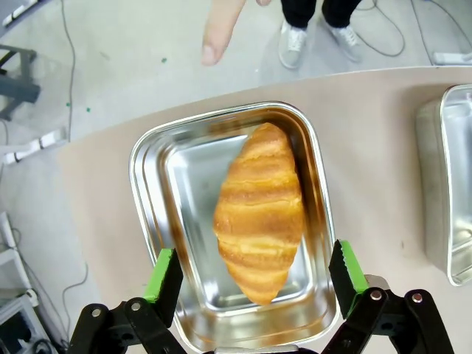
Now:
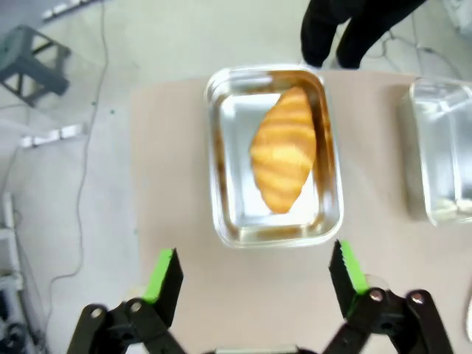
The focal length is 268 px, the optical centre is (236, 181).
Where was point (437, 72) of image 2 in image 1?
[434, 21]
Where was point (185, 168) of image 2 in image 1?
[138, 247]
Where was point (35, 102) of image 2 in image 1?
[11, 115]
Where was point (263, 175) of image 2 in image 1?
[233, 267]
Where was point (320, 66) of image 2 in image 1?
[305, 27]
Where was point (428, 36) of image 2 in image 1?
out of view
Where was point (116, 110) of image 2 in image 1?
[92, 108]
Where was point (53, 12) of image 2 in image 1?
[13, 17]
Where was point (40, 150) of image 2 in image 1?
[25, 164]
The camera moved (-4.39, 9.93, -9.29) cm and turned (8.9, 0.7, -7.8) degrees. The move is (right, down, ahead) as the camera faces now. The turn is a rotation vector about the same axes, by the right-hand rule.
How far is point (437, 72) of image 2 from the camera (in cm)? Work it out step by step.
Match in image 1: (434, 21)
Lens distortion: too large to triangulate
Depth by eye ≈ 119.6 cm
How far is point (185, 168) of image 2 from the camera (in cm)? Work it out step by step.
Match in image 1: (138, 247)
Lens distortion: too large to triangulate
Depth by eye ≈ 31.4 cm
